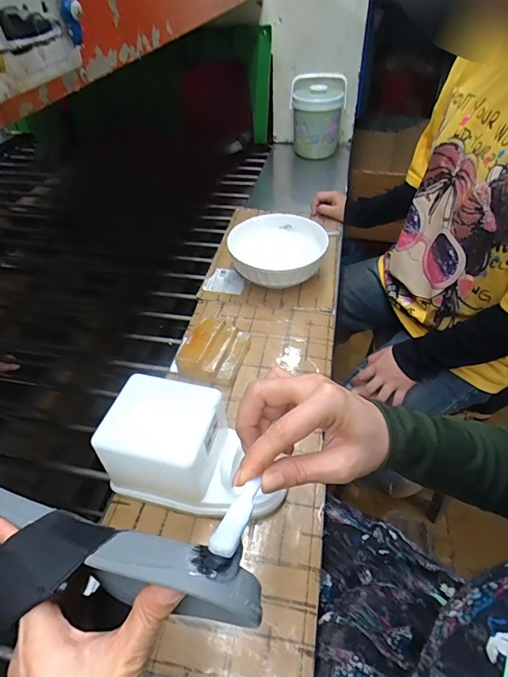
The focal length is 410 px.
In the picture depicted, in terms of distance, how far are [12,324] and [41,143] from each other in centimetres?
73.8

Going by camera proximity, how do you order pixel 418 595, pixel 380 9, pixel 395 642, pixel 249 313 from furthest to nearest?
1. pixel 380 9
2. pixel 249 313
3. pixel 418 595
4. pixel 395 642

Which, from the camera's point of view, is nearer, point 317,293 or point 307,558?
point 307,558

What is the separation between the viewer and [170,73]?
1.10 metres

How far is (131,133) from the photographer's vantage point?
1345mm

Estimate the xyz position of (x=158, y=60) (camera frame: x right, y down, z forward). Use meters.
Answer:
(-0.252, -0.732, 1.074)

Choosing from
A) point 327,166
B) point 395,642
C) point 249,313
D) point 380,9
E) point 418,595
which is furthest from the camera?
point 380,9

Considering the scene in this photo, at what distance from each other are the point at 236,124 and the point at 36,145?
0.74 meters

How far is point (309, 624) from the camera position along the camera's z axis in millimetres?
373

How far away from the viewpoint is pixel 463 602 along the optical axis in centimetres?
23.6

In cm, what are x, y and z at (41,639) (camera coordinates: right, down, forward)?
(-11.3, 15.9, 21.6)

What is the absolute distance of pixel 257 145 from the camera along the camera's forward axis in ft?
4.45

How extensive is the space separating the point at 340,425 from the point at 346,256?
1.96m

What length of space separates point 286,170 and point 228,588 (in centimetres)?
125.0

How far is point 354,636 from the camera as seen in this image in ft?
1.27

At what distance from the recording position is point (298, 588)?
39.4cm

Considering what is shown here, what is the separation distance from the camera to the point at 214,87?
1181 millimetres

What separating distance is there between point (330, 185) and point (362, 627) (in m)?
1.20

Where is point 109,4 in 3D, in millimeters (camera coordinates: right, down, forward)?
(-141, -326, 399)

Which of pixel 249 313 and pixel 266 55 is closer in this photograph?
pixel 249 313

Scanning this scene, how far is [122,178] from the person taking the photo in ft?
5.03

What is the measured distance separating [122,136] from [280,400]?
141.0 centimetres

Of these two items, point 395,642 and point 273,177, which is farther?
point 273,177
